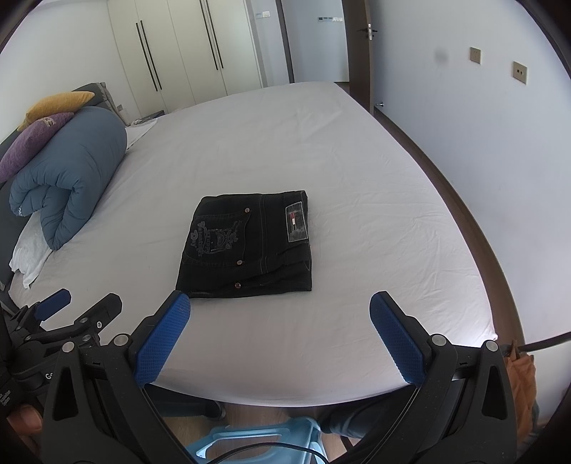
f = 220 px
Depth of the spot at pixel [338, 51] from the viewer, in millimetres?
2387 mm.
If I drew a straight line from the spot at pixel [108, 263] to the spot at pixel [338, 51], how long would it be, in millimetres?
3667 mm.
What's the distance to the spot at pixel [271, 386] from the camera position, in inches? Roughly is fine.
12 in.
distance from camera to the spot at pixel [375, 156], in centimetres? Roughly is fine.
62 cm.
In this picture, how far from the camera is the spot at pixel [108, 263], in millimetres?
490 mm.
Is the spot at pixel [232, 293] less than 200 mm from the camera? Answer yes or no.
No.
